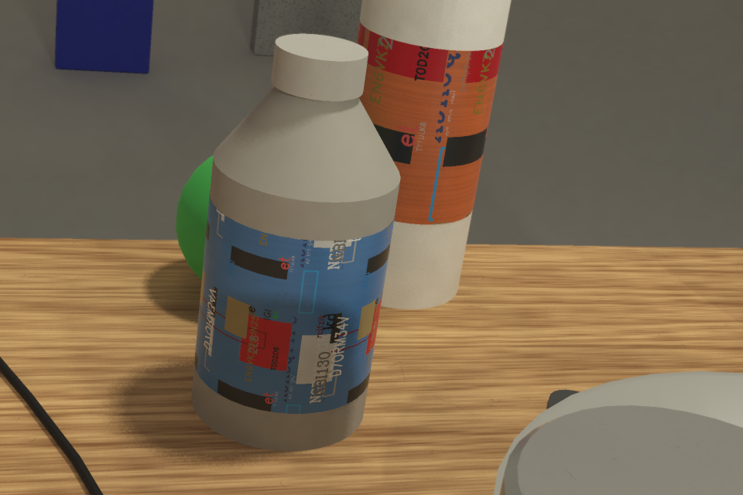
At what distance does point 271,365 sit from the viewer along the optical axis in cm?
41.1

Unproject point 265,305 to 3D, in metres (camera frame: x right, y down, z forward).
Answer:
(-0.034, 0.019, 0.402)

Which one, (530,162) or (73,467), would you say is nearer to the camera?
(73,467)

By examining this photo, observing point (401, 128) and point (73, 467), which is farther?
point (401, 128)

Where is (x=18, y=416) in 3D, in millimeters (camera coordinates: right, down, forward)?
(-120, 57, 422)

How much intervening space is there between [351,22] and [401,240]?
277.4 cm

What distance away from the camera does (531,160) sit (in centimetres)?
275.2

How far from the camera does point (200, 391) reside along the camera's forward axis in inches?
17.04

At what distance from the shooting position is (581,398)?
0.431 metres

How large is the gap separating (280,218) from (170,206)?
6.211 feet

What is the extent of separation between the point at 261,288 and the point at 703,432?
0.193 m

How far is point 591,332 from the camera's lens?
1.766ft

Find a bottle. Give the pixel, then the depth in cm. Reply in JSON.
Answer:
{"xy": [296, 256], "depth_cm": 39.4}

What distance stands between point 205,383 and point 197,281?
0.110 m

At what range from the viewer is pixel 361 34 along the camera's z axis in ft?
1.660

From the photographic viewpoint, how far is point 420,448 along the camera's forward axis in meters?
0.437

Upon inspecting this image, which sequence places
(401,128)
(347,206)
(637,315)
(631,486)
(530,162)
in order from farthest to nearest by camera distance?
(530,162), (637,315), (401,128), (347,206), (631,486)

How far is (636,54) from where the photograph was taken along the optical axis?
12.394 feet
